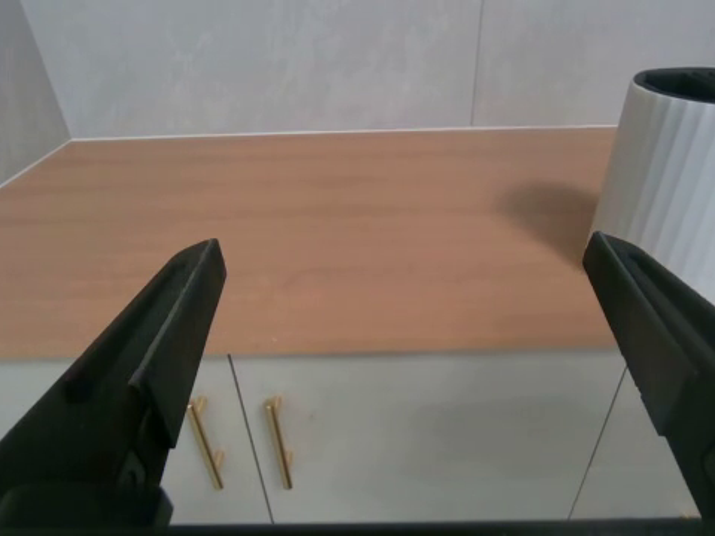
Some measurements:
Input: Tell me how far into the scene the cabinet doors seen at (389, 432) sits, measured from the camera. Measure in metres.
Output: Roughly 0.540 metres.
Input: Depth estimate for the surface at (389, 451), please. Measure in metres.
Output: Roughly 0.562 metres.
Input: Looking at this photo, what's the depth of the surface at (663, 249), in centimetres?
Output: Roughly 43.4 centimetres.
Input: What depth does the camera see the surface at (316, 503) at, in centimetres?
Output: Roughly 63.3 centimetres.
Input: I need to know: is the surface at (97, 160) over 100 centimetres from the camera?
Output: No.
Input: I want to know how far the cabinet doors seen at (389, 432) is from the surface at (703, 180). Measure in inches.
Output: Roughly 15.4 inches.
